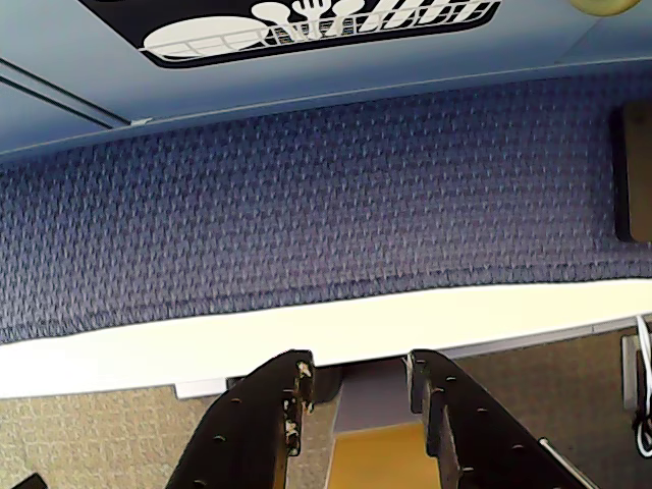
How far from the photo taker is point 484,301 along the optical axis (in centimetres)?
34.0

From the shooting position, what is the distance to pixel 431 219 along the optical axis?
324 millimetres

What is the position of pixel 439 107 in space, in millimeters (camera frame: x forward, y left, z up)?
(318, -43, 64)

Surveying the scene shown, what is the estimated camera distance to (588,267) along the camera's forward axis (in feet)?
1.07

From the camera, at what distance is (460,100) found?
318 mm

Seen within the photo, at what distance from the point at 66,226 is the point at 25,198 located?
0.085 ft

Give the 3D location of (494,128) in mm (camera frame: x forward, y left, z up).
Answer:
(319, -70, 54)

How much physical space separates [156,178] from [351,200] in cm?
9.7

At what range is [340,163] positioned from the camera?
0.32 m

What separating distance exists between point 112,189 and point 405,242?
14.7cm

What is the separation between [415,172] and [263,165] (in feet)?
0.24

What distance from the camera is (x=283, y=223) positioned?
1.070ft

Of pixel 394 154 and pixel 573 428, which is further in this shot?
pixel 573 428

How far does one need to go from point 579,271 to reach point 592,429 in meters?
0.80

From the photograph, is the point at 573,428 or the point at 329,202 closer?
the point at 329,202

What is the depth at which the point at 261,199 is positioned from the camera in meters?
0.33

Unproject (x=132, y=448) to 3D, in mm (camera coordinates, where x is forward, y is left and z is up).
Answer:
(1027, 342, -327)

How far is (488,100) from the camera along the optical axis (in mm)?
318

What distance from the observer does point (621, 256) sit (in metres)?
0.32

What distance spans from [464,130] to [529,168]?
3.7cm

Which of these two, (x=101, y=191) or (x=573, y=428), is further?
(x=573, y=428)
